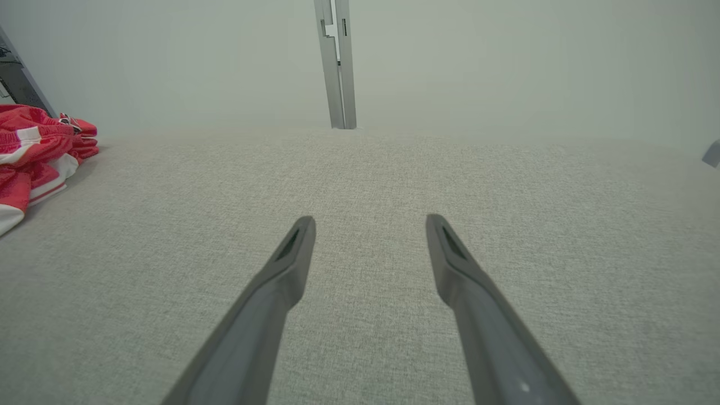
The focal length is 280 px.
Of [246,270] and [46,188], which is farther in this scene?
[46,188]

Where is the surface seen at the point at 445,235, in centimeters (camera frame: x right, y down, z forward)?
(2.9, 1.2, 9.4)

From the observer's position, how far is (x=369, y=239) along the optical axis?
232 millimetres

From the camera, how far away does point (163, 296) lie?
0.668 feet

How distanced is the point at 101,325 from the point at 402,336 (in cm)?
21.2

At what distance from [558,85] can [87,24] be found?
4.126ft

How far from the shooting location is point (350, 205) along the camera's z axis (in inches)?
10.58

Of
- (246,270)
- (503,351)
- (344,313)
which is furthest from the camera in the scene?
(246,270)

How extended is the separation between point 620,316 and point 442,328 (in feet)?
0.38

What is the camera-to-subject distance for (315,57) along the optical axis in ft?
2.29

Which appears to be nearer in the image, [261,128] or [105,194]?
[105,194]

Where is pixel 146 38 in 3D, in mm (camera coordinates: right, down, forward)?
(-581, -446, 733)

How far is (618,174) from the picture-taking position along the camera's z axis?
301mm

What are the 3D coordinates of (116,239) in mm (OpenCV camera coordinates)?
(-228, 36, 255)

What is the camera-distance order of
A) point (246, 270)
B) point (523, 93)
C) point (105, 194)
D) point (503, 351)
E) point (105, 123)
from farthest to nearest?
1. point (105, 123)
2. point (523, 93)
3. point (105, 194)
4. point (246, 270)
5. point (503, 351)

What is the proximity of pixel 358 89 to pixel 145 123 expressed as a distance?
717 mm

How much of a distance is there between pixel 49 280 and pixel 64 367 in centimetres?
9.9

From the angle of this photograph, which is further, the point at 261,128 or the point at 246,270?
the point at 261,128

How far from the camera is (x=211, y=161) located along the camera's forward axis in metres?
0.37

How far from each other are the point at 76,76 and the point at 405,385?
1.24 m

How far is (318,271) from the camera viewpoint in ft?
0.69

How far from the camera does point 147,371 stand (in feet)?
0.54

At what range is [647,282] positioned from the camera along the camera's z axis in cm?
18.9
